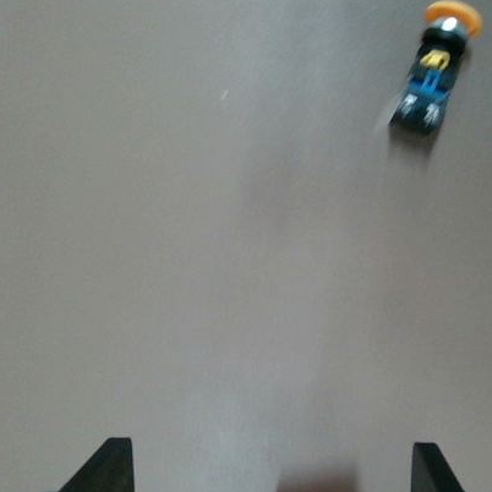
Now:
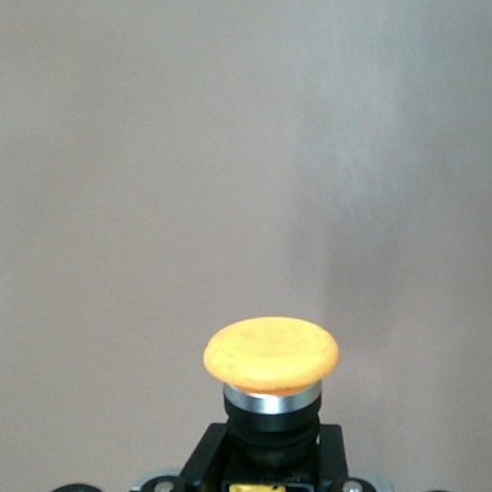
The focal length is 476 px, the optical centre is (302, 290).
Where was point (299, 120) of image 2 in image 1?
out of view
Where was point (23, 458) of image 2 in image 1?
[31, 118]
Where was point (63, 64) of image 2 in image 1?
out of view
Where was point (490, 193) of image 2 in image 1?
out of view
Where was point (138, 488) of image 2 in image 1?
on the gripper
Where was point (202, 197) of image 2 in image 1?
out of view
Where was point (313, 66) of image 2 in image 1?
out of view
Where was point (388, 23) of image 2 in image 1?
out of view
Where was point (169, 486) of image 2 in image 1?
on the gripper
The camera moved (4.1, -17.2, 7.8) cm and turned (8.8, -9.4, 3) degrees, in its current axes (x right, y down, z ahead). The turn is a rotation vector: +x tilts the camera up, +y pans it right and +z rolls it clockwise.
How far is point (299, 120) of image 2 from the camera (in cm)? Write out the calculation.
Same point in image 1: out of view, so can't triangulate
Estimated depth ≈ 28.4 cm
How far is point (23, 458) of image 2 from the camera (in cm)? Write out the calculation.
Same point in image 1: (31, 118)
Lens distortion: small
Corrected for the turn = (31, 118) rotated by (-8.8, 9.4, -3) degrees = (129, 217)
Disparity in y = 217 - 458 = -241 px
Pixels from centre = 217 - 290 = -73 px
Depth = (focal length · move down - pixels from centre · move ahead) / disparity = (476 · (-17.2) - (-73) · 7.8) / (-241) = (-8187.2 - (-569.4)) / (-241) = -7617.8 / (-241) = 31.6 cm
